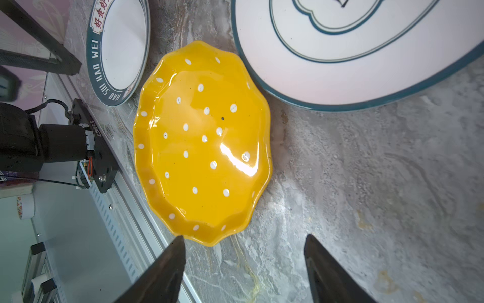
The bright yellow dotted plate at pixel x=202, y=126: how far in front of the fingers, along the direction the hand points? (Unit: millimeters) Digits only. 118
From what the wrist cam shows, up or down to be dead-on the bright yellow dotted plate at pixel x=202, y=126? up
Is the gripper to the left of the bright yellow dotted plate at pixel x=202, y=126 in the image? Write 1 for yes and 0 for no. 0
